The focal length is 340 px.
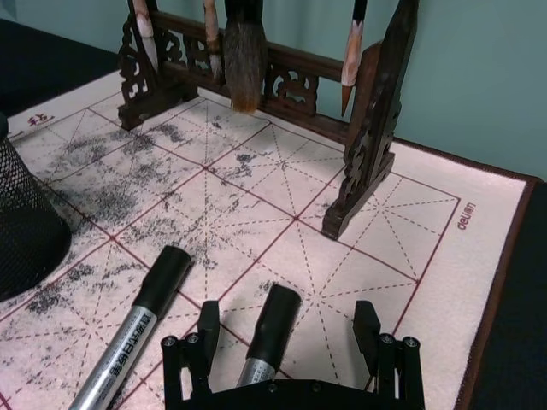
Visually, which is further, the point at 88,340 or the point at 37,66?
the point at 37,66

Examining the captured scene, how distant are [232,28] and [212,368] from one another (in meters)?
0.215

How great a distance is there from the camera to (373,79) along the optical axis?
0.208 metres

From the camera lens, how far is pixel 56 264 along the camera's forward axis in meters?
0.237

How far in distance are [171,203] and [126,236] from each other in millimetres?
45

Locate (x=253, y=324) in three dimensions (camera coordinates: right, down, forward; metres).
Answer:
(-0.011, 0.073, 0.207)

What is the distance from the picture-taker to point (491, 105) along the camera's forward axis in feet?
0.962

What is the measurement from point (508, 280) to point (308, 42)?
28.4 cm

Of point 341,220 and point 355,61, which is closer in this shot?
point 355,61

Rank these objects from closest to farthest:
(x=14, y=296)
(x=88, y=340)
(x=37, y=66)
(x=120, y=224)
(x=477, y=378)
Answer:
(x=477, y=378) → (x=88, y=340) → (x=14, y=296) → (x=120, y=224) → (x=37, y=66)

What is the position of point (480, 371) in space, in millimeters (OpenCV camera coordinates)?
(114, 91, 182)

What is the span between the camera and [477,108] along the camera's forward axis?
0.985 feet

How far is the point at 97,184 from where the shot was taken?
11.81 inches

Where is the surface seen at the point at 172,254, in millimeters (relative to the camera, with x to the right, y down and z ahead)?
(-65, 33, 222)

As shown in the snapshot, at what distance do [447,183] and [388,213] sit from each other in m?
0.072

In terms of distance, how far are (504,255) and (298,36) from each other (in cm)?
28.1

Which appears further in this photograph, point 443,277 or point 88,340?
point 443,277

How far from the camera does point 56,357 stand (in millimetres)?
193

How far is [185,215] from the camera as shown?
0.271 metres

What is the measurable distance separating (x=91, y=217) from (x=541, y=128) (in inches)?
15.08

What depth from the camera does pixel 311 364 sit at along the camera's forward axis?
0.190 m

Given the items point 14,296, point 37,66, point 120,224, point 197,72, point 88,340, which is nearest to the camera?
point 88,340

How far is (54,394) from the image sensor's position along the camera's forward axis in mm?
179
